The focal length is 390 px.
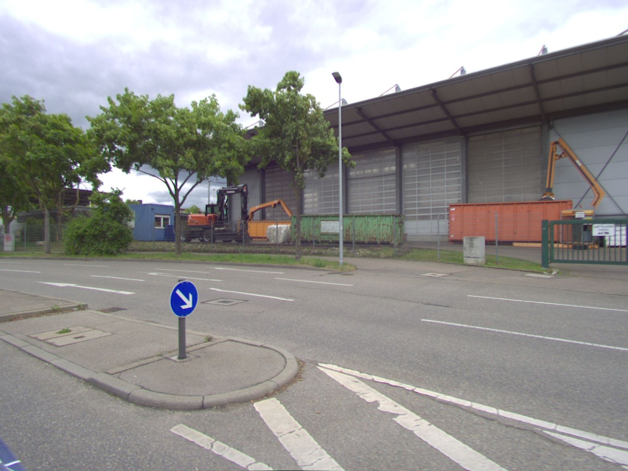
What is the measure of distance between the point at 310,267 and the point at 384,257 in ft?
16.4

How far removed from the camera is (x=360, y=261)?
19460 millimetres

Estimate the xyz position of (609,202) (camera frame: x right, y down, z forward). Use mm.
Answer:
(17605, -1909, 24490)

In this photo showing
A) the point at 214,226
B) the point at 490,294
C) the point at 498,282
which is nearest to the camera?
the point at 490,294

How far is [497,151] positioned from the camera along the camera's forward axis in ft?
92.0

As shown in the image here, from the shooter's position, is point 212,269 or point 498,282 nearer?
point 498,282

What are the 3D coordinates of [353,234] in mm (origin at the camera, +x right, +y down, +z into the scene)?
(2231, -40, 22869)

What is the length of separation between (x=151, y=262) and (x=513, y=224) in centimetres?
2125

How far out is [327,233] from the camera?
2371 centimetres

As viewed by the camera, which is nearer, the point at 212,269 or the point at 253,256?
the point at 212,269

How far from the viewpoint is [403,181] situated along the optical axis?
31878 millimetres

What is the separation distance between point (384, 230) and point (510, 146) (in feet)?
40.4

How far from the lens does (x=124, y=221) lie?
81.6 feet

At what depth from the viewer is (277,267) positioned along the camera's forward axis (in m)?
17.8

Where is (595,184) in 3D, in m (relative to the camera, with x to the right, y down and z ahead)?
(15.83, -2.82, 23.11)

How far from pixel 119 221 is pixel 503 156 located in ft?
86.2

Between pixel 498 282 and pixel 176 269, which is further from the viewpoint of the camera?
pixel 176 269

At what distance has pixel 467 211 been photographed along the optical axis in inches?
1010

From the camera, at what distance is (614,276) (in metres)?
13.1

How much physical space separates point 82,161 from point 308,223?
15.3 metres

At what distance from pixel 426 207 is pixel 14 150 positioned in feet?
97.0

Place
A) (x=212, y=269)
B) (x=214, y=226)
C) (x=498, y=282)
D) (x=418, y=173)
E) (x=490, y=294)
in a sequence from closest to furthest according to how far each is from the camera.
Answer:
(x=490, y=294)
(x=498, y=282)
(x=212, y=269)
(x=214, y=226)
(x=418, y=173)

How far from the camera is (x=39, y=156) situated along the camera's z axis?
22692mm
